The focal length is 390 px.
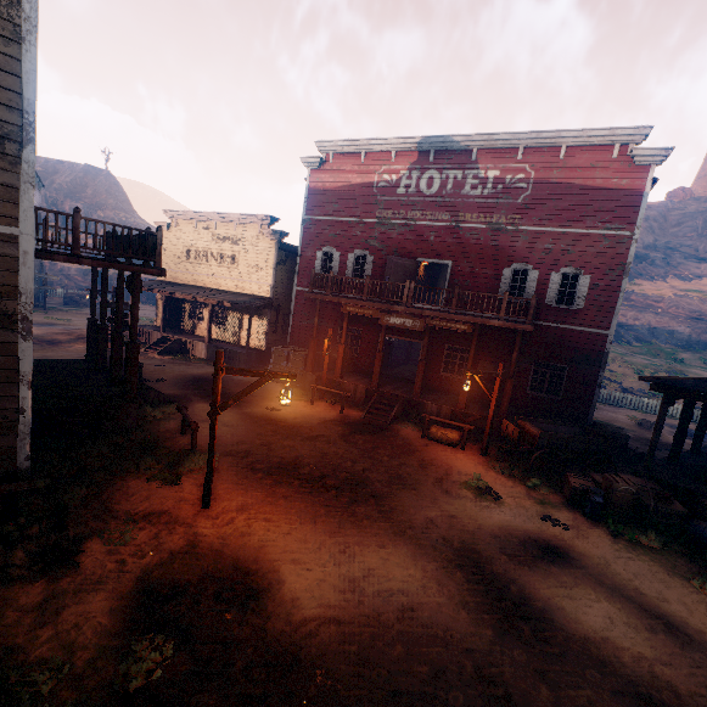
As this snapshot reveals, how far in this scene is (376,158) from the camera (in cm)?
2027

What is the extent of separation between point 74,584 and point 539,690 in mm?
6776

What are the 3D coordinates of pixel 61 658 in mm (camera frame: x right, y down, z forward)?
(-3526, 3689, 4624)

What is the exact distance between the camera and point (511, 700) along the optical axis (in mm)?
4910

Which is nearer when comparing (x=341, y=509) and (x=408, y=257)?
(x=341, y=509)

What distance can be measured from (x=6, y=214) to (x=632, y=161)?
19.7 meters

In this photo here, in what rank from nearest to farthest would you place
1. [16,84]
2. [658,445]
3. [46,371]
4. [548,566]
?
1. [16,84]
2. [548,566]
3. [46,371]
4. [658,445]

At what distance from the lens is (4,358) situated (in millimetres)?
6039

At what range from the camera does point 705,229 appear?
61171 mm

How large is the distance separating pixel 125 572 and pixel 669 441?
24.8 m

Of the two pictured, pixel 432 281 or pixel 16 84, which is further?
pixel 432 281

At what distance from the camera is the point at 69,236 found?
2190 inches

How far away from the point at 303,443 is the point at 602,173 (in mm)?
16016

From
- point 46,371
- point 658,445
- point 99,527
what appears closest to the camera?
point 99,527

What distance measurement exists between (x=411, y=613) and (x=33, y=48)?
10.1 meters

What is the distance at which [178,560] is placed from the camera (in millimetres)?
6552

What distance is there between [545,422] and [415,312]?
652 cm

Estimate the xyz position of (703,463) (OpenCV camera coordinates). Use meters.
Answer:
(12.16, 3.80, 13.35)

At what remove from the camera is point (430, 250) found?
63.3ft

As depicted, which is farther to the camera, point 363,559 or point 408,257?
point 408,257

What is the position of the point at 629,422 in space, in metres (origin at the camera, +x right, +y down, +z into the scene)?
(16.73, 4.20, 23.39)

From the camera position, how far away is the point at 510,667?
5391 mm

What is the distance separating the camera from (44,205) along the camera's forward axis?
61511 millimetres
